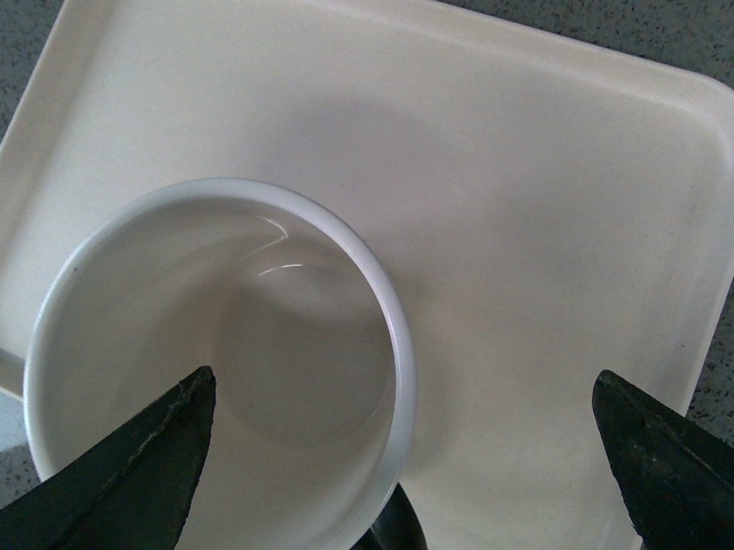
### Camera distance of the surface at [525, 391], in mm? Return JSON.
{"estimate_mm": 178}

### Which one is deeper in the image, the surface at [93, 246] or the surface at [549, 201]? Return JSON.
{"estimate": "surface at [549, 201]"}

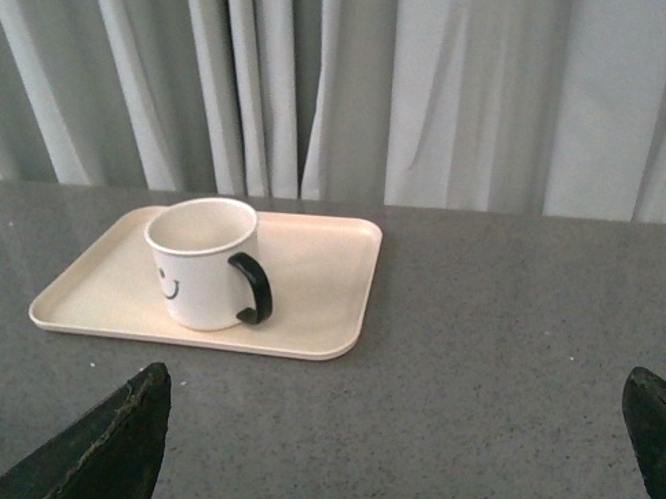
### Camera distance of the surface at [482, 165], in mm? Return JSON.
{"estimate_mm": 630}

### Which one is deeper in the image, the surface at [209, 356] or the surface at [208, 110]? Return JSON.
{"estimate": "surface at [208, 110]"}

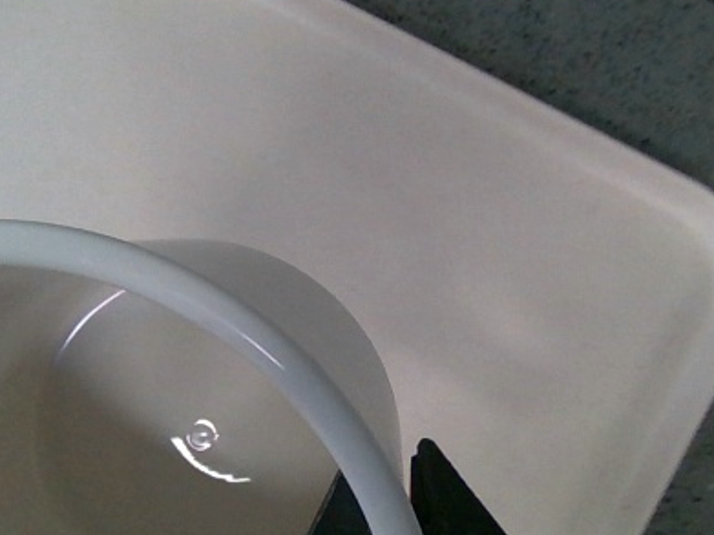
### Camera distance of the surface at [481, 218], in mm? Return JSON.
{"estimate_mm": 243}

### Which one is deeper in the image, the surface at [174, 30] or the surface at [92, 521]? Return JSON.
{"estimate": "surface at [174, 30]"}

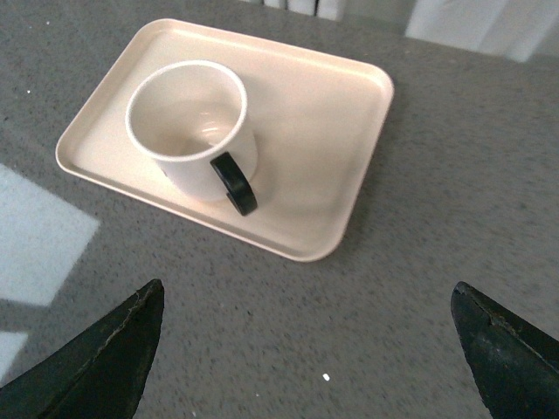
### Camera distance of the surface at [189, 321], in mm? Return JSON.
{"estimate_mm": 289}

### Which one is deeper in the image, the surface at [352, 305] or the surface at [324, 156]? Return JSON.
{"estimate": "surface at [324, 156]"}

